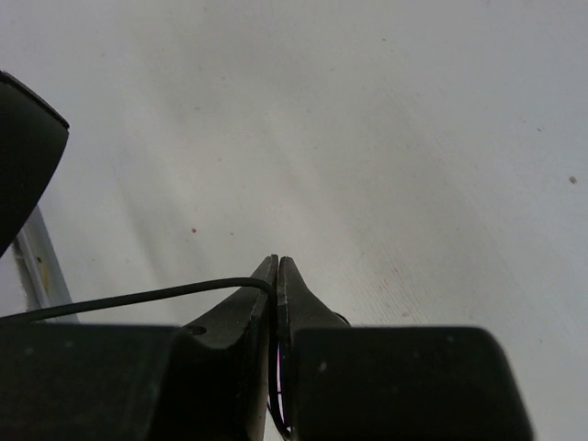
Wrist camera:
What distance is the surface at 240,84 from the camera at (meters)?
0.389 meters.
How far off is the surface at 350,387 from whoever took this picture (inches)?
1.3 inches from the camera.
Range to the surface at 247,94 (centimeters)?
Maybe 38.6 centimeters.
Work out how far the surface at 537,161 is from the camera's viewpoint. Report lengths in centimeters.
The camera is 33.3 centimeters from the surface at 537,161.
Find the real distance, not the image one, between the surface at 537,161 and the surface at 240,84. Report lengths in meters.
~0.306 meters
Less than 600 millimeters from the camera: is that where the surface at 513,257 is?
yes
